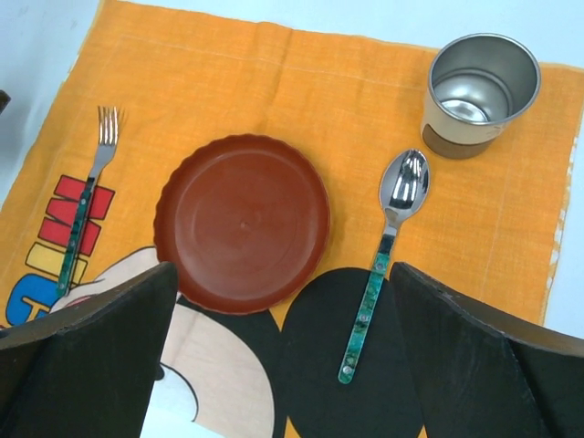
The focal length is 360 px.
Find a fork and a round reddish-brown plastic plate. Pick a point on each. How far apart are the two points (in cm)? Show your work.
Fork: pixel (108, 114), depth ≈ 41.7 cm
Round reddish-brown plastic plate: pixel (242, 223), depth ≈ 35.4 cm
Offset in the image plane ≈ 21.1 cm
Depth offset = 41.7 - 35.4 = 6.3 cm
Total distance = √(offset in the image plane² + depth offset²) = √(21.1² + 6.3²) = 22.0 cm
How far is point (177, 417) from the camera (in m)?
0.323
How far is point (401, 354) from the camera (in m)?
0.302
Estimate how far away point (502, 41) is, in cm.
27.0
